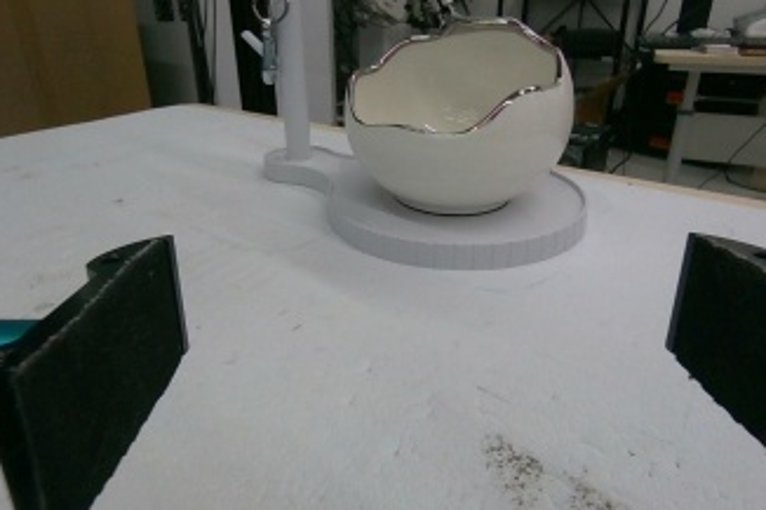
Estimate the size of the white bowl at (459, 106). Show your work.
Physical size ≈ 12.0 cm
Edges: (359, 160), (569, 78)
Size in the image = √((569 - 359)² + (160 - 78)²) = 225 px
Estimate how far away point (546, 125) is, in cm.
26.2
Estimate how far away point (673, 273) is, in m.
0.261
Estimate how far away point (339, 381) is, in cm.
19.5
